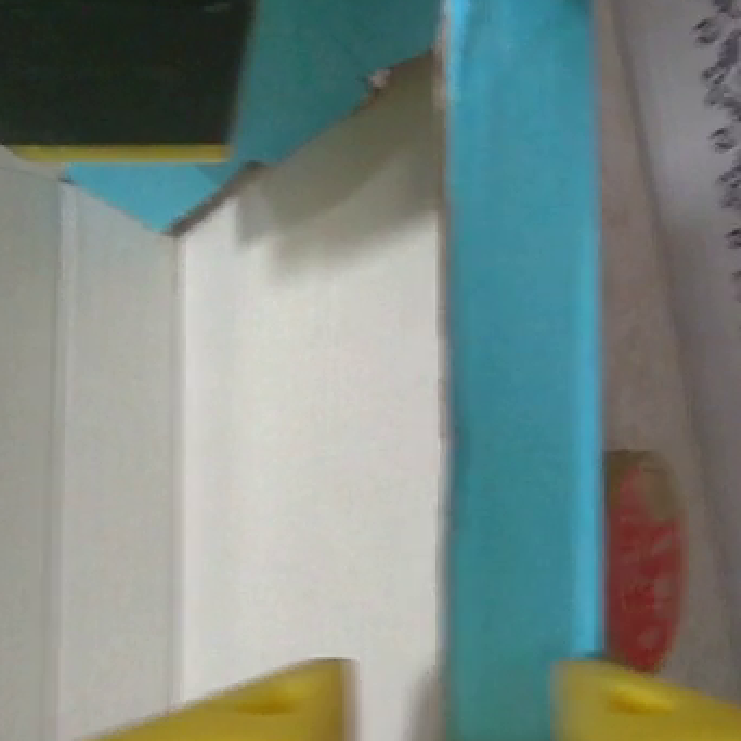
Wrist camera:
Give the along-axis distance from the fingertip plane to the tin @ (642, 566). Roughly is fine. Answer in a sentence.

It's 9 inches.

what's the side-to-side gap from the fingers to the tin @ (642, 566)
Roughly is fine. Tell me briefly.

3 inches to the right.

